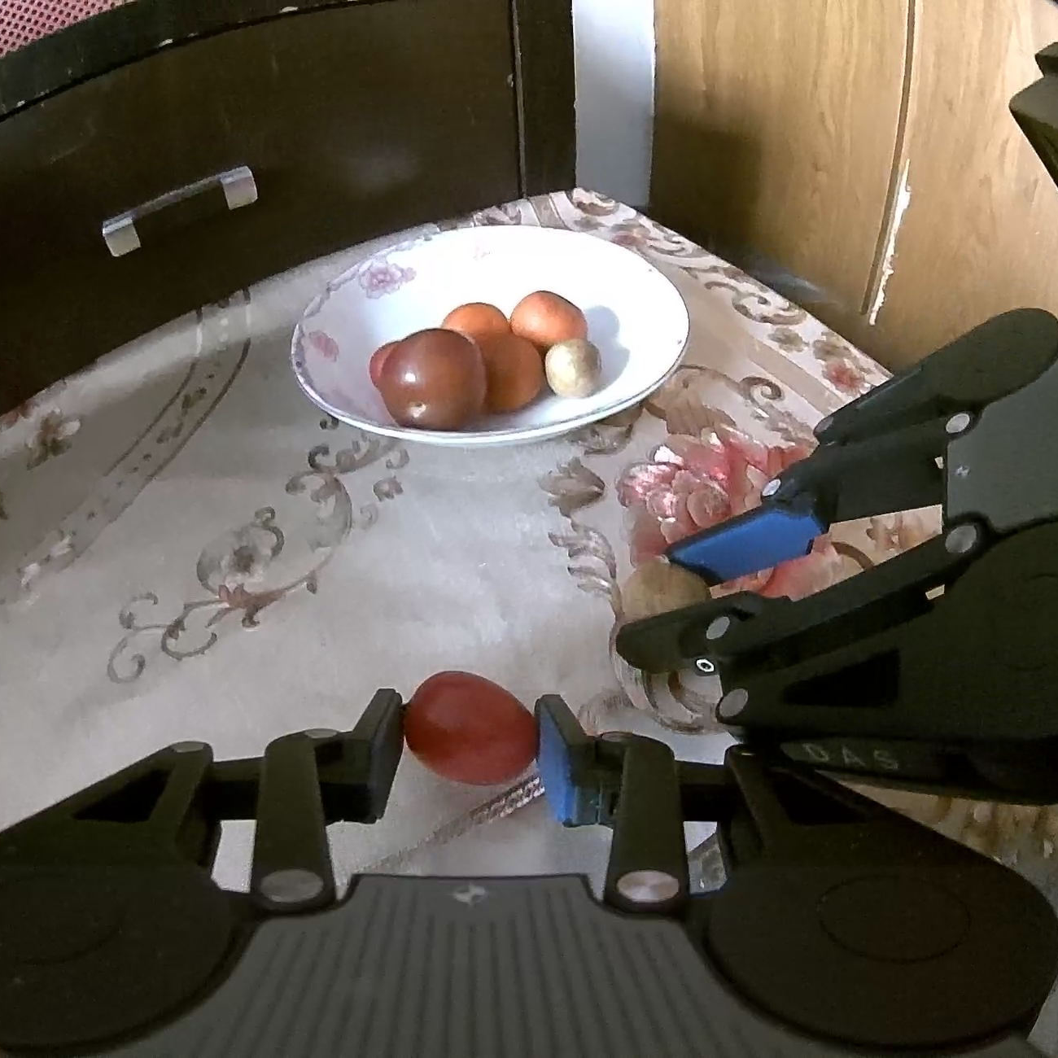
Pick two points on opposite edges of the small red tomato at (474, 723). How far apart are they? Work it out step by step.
Actual size ≈ 2.7 cm
Endpoints: (447, 779), (495, 682)
Size in the image = √((495 − 447)² + (779 − 682)²) = 108 px
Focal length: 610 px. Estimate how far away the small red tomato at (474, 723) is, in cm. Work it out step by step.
Depth = focal length × actual size / size in the image = 610 × 2.7 / 108 = 15.2 cm
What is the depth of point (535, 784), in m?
0.171
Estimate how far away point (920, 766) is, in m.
0.072
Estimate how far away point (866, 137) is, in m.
0.459
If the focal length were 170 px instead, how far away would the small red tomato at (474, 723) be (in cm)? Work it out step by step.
Depth = focal length × actual size / size in the image = 170 × 2.7 / 108 = 4.3 cm
